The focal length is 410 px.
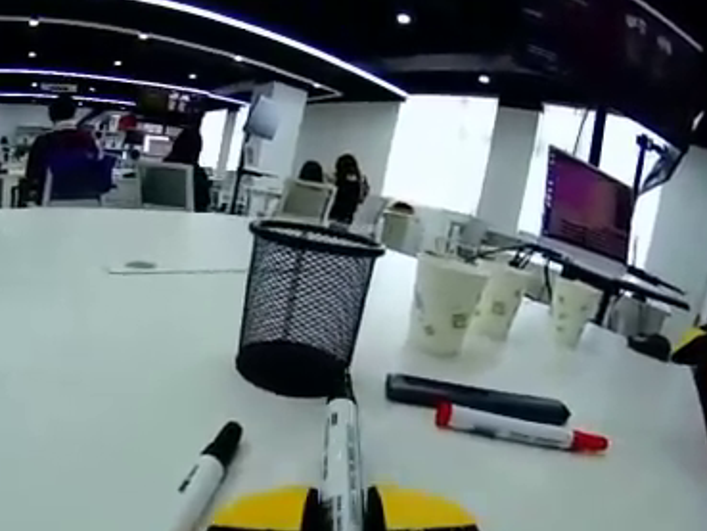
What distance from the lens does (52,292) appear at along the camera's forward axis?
30.6cm

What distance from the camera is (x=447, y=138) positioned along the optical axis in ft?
17.349

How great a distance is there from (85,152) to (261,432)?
2466 mm

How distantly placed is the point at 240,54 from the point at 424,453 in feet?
18.993

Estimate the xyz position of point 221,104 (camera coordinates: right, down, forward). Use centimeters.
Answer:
(-205.2, -260.8, 586.7)

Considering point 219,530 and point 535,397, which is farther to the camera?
point 535,397

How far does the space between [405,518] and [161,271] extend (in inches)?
17.42

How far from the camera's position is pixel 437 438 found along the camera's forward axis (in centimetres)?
22.7

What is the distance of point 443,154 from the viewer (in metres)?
5.306

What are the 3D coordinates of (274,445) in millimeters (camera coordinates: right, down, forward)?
(-40, 91, 190)

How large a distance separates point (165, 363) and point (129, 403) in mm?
56

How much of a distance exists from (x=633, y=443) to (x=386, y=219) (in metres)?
4.529

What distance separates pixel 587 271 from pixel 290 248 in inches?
26.94

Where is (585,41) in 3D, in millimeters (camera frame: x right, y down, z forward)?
(556, -554, 749)

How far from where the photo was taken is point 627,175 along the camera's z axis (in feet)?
11.319

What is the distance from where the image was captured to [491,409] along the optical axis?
0.261m

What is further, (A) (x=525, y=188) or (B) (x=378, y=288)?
(A) (x=525, y=188)

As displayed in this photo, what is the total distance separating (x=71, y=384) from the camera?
7.33 inches

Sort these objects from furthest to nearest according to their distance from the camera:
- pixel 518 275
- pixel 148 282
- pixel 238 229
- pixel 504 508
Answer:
pixel 238 229 → pixel 518 275 → pixel 148 282 → pixel 504 508

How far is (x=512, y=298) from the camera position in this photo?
1.491 ft

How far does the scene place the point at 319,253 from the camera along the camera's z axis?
0.227 m

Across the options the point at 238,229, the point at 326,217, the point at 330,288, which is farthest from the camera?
the point at 326,217

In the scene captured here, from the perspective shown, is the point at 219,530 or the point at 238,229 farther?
the point at 238,229
